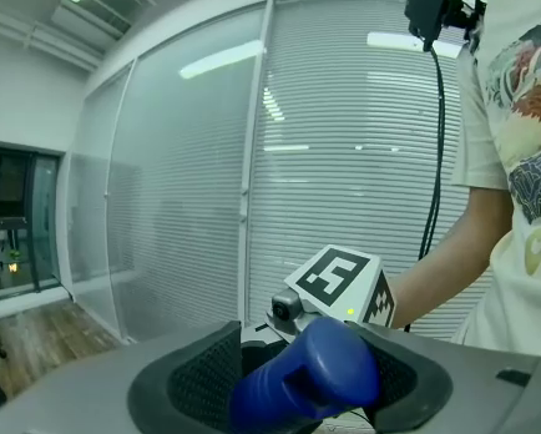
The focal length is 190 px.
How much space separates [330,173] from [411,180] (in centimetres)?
35.6

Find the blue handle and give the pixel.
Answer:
(307, 380)

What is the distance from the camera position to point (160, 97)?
1182mm

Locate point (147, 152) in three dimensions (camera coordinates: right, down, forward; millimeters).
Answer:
(-859, -454, 1188)

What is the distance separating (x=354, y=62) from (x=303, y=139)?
50.0 centimetres

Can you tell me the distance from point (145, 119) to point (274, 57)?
1021mm

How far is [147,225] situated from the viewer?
1164 mm

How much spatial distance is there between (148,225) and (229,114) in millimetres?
864

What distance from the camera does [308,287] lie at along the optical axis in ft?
0.557

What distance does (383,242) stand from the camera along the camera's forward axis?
2.329 feet

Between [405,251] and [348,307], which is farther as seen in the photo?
[405,251]

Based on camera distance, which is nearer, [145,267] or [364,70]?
[364,70]

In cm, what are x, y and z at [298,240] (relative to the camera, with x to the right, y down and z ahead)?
(12.6, 10.4, 83.8)

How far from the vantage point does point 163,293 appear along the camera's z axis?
1.117 m

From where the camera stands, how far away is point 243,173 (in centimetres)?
89.7

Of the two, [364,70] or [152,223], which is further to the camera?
[152,223]

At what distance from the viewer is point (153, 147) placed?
3.825 ft

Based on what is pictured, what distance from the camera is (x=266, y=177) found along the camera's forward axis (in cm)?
89.5
